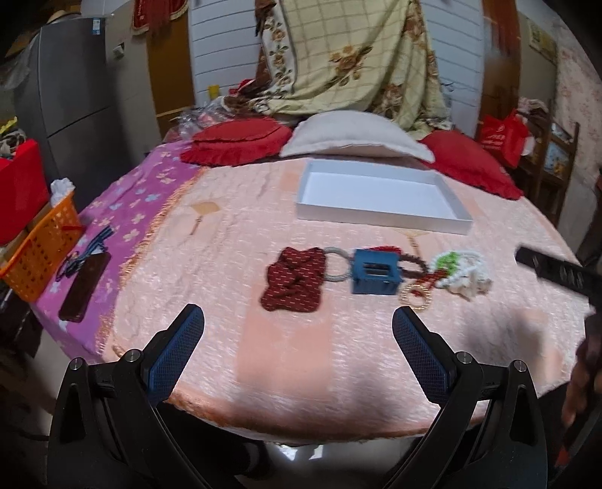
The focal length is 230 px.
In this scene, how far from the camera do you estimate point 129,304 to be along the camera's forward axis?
25.2cm

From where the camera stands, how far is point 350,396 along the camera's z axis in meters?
0.185

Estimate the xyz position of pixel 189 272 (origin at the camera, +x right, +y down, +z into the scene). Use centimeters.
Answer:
(-15.7, 3.8, 31.0)

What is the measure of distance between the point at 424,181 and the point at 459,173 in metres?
0.170

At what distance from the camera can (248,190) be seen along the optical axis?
0.485 m

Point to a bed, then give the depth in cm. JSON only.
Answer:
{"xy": [263, 339], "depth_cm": 23.6}

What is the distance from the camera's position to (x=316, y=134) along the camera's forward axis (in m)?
0.589

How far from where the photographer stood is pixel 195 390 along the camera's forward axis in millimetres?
187

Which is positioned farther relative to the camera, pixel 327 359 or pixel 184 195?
pixel 184 195

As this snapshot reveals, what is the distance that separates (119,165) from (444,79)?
2207 mm

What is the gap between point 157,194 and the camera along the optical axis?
1.715 ft

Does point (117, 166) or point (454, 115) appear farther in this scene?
point (117, 166)

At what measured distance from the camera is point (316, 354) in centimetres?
22.1

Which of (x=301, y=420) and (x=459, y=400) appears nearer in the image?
(x=459, y=400)

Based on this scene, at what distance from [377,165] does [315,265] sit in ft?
1.180

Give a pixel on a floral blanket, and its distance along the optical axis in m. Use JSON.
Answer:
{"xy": [350, 56], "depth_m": 0.802}

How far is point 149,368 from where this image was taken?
5.8cm

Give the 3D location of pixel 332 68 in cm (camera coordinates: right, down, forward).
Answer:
(16.6, -84.7, 85.5)

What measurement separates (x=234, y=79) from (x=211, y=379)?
1.417m

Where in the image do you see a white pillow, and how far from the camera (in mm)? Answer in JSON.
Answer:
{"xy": [354, 137], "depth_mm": 561}

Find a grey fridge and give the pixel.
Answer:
(72, 90)
